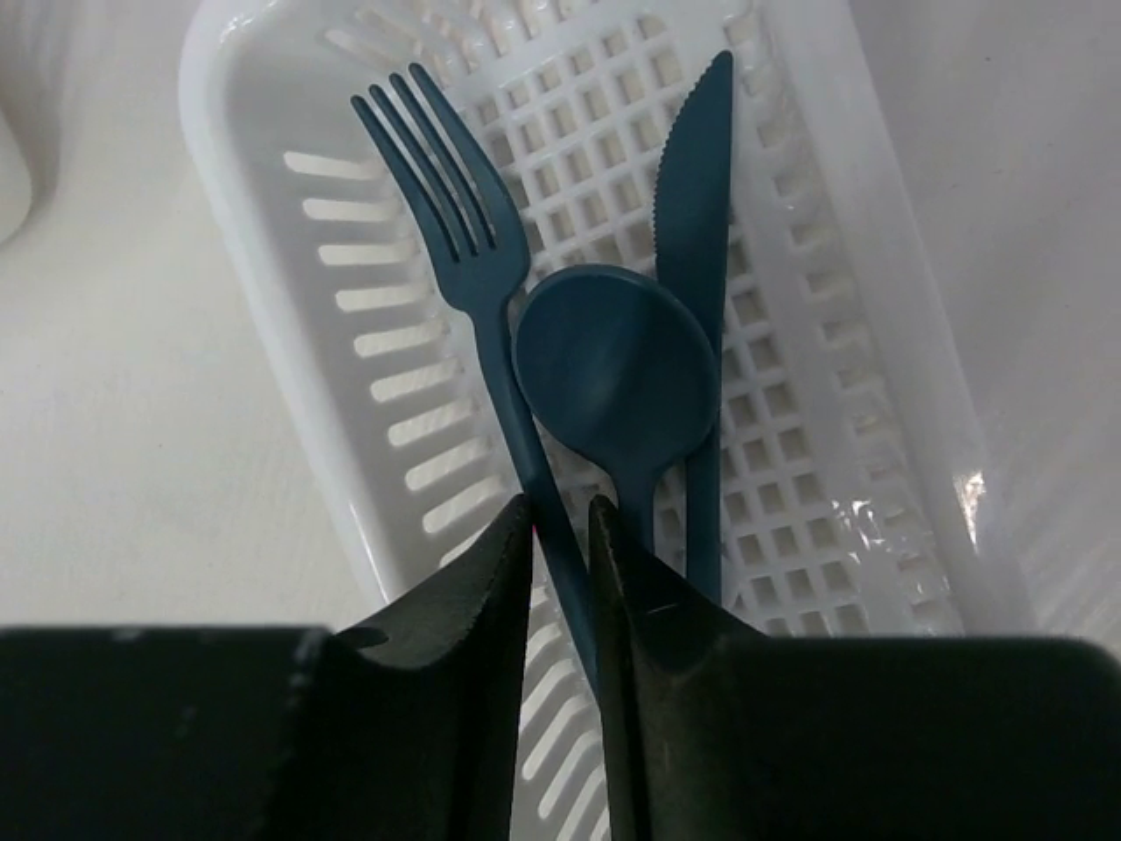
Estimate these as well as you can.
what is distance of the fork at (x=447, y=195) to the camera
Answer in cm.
14.4 cm
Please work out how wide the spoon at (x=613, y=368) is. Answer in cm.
4.2 cm
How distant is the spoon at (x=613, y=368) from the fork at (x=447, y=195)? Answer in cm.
5.2 cm
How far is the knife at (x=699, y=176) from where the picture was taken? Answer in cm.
13.1 cm
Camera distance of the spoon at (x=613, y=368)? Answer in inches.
5.2 in
